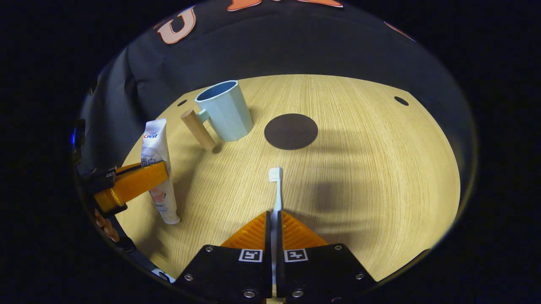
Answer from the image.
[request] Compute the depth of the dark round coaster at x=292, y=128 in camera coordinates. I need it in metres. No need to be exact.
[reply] The camera is 0.21 metres from the dark round coaster at x=292, y=128.
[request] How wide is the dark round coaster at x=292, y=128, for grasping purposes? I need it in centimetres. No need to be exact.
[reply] Around 9 centimetres across.
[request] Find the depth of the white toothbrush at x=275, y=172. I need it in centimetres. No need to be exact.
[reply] Somewhere near 17 centimetres.
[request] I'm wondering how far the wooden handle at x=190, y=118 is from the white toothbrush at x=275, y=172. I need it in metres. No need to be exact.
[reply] Roughly 0.13 metres in a straight line.
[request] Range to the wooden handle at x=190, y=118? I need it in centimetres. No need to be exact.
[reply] Close to 14 centimetres.
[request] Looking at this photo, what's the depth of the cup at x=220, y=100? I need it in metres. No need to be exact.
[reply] 0.16 metres from the camera.
